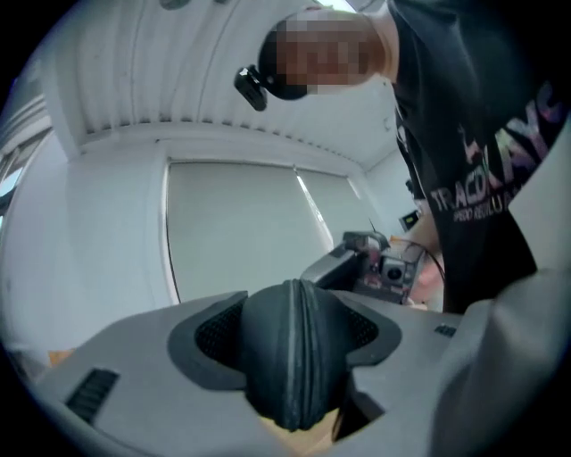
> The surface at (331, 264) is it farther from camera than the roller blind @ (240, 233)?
no
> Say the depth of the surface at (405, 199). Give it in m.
The depth is 2.549 m.
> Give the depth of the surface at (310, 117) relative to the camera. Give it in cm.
It's about 165.2 cm away.
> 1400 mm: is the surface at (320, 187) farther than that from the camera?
yes
